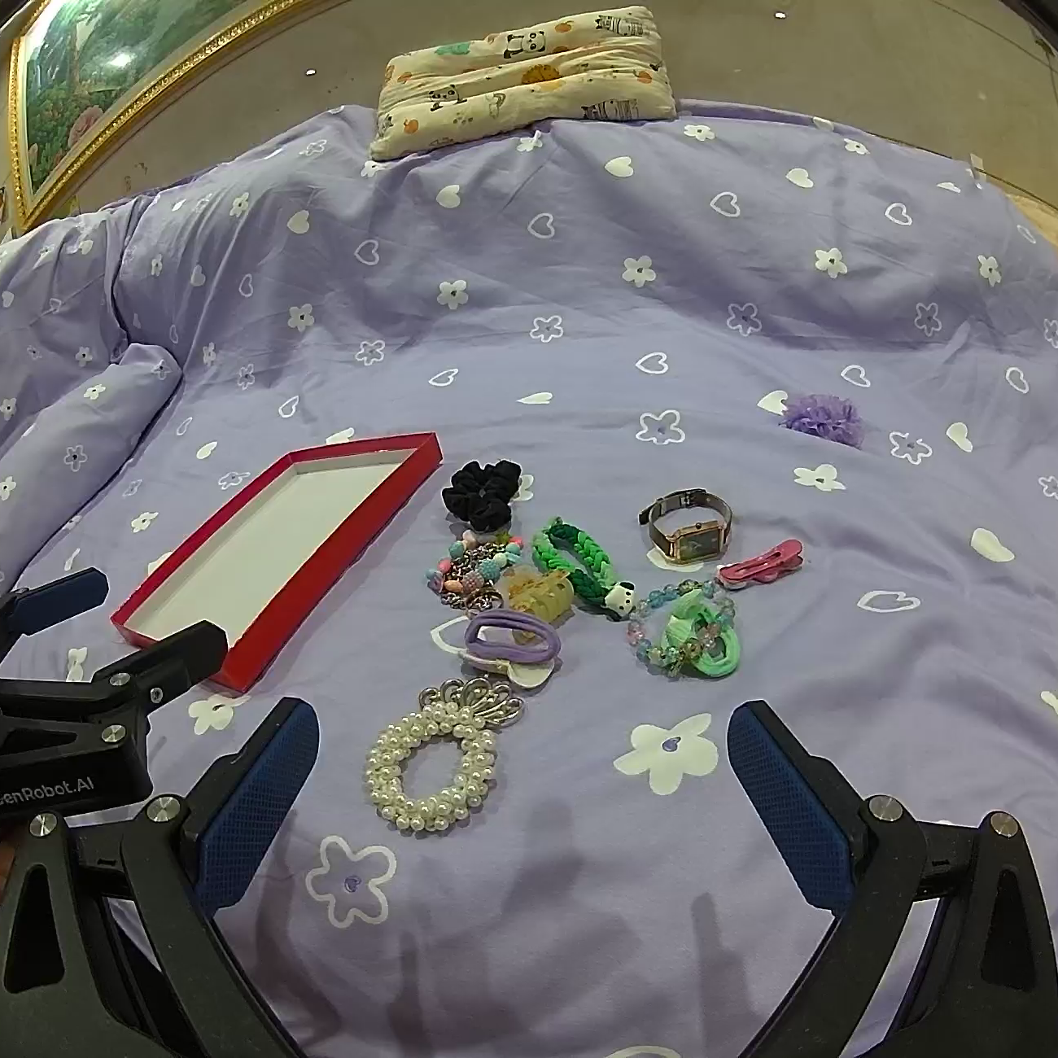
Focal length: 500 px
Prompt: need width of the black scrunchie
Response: 4.8 cm.

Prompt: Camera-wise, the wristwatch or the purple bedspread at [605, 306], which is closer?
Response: The wristwatch.

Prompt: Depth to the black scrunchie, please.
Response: 36.9 cm.

